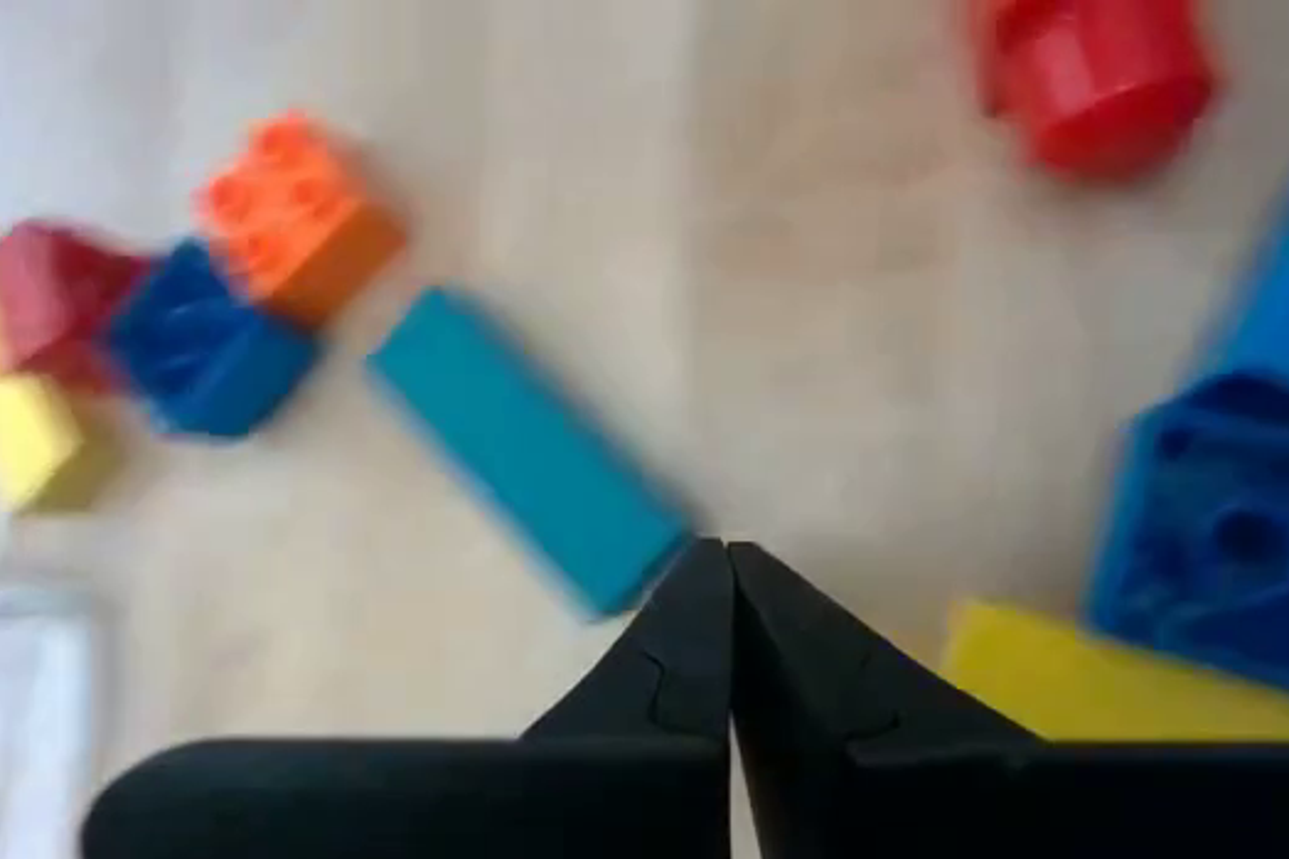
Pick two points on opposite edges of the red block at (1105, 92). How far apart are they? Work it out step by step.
Actual size ≈ 3.5 cm
Edge pixels: (980, 92), (1213, 92)
Size in the image = 1213 − 980 = 233 px
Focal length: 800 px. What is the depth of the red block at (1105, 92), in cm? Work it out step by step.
Distance = focal length × actual size ÷ size in the image = 800 × 3.5 ÷ 233 = 12.0 cm
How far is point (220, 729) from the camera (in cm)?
17.9
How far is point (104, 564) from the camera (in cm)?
19.6
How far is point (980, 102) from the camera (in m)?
0.140
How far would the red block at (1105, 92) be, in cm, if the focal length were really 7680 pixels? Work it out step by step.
Distance = focal length × actual size ÷ size in the image = 7680 × 3.5 ÷ 233 = 115.4 cm
